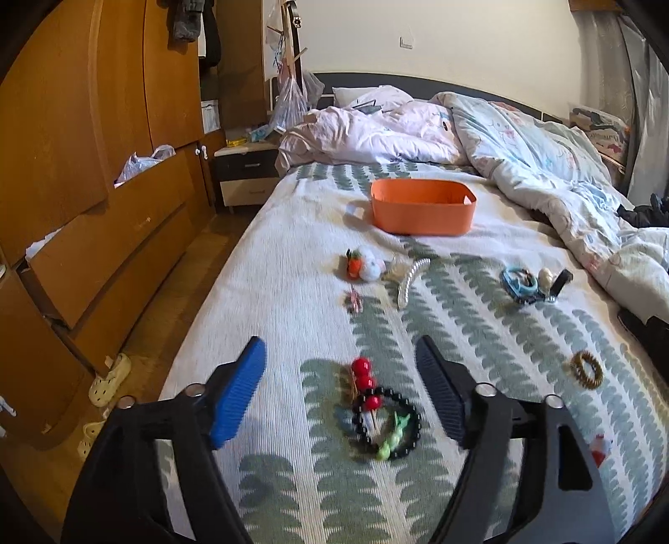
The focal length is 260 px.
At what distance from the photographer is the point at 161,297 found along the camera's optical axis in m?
0.926

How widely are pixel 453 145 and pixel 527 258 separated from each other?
0.713 m

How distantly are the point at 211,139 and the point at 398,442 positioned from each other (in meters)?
1.730

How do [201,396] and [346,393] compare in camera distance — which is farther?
[346,393]

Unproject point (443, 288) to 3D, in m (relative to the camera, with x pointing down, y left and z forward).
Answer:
(0.022, -0.152, 0.342)

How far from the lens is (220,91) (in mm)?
1299

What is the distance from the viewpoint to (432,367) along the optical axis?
0.293ft

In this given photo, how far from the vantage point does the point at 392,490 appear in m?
0.143

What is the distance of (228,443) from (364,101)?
1293 mm

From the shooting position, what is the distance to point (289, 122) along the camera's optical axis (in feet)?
3.600

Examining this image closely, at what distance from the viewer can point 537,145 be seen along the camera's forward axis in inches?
33.82

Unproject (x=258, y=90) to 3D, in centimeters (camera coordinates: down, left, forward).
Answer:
(-115.5, 49.2, 128.5)

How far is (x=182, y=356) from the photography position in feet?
0.872

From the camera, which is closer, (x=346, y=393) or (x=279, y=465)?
(x=279, y=465)

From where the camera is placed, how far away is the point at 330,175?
752mm

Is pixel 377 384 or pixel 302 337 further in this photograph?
pixel 302 337

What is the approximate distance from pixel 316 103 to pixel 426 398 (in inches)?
58.24

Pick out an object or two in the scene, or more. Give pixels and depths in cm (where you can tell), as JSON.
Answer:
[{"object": "bedspread", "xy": [284, 292], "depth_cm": 32.6}, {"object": "black bead bracelet", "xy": [386, 423]}]
